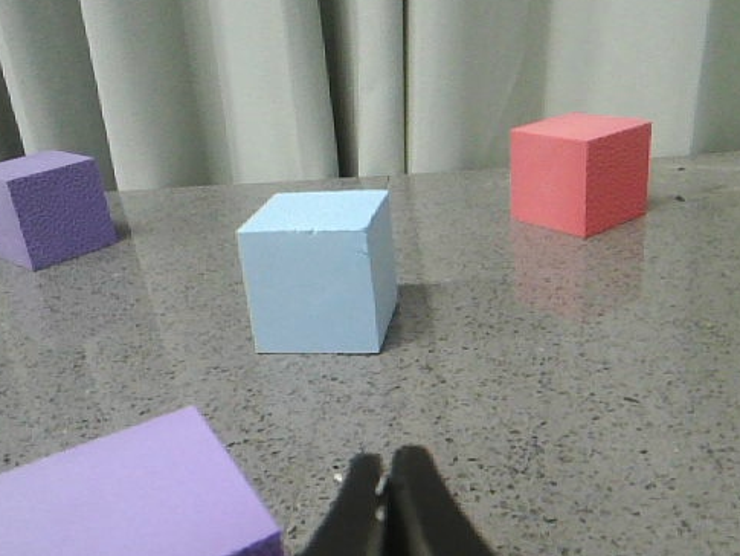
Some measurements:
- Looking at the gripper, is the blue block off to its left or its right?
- left
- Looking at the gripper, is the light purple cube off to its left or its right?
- left
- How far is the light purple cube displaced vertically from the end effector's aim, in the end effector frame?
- down by 2.9 centimetres
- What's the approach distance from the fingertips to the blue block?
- 21.9 centimetres
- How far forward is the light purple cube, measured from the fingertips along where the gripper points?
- 2.9 centimetres
